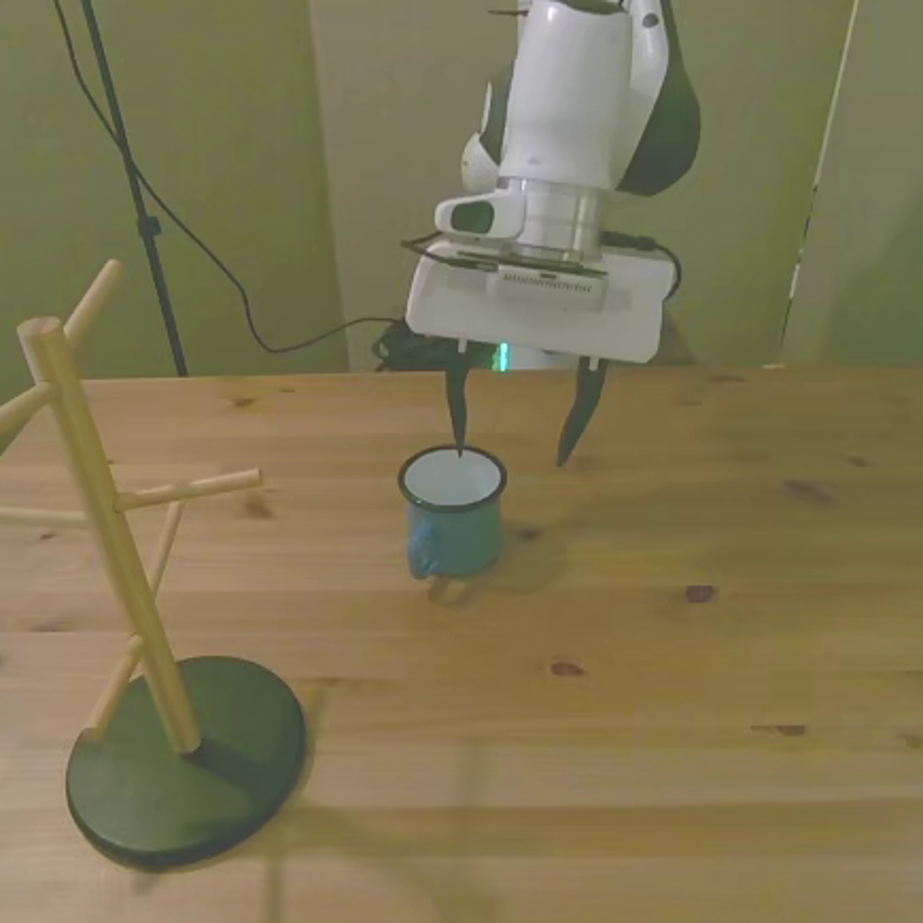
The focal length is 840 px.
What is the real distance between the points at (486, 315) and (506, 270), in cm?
3.7
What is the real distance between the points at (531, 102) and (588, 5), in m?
0.073
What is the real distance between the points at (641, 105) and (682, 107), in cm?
3.2
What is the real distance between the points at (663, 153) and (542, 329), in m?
0.176
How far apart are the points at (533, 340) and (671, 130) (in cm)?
20.1
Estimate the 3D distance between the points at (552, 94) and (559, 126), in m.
0.022
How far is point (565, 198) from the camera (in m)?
0.598
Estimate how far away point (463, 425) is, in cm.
68.3
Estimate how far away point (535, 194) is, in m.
0.601
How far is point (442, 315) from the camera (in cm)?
65.1
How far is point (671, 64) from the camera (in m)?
0.696
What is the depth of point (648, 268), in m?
0.635
